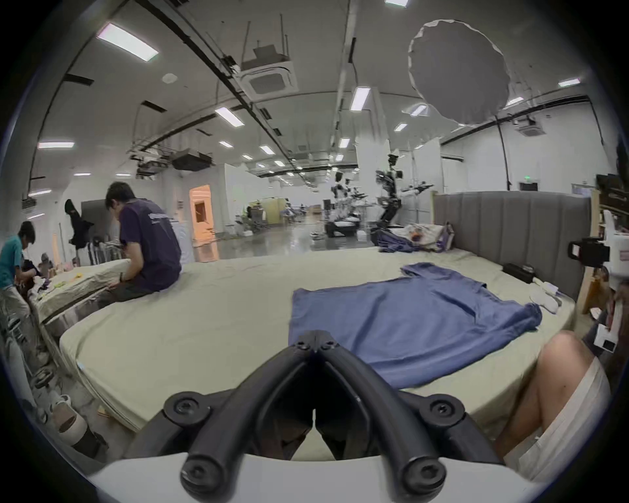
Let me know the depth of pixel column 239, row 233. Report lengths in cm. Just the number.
638
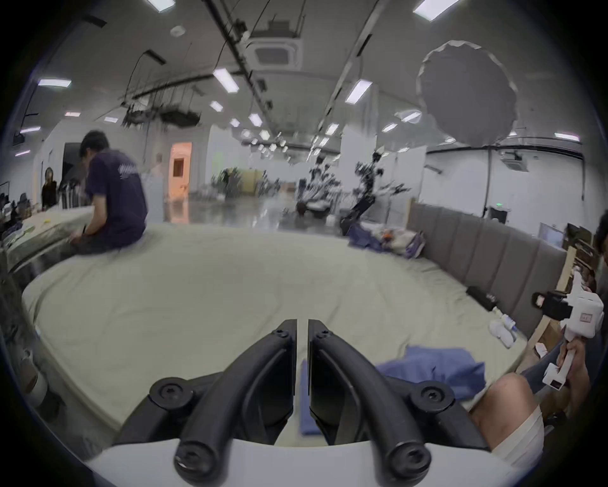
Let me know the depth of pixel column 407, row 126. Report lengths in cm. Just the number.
603
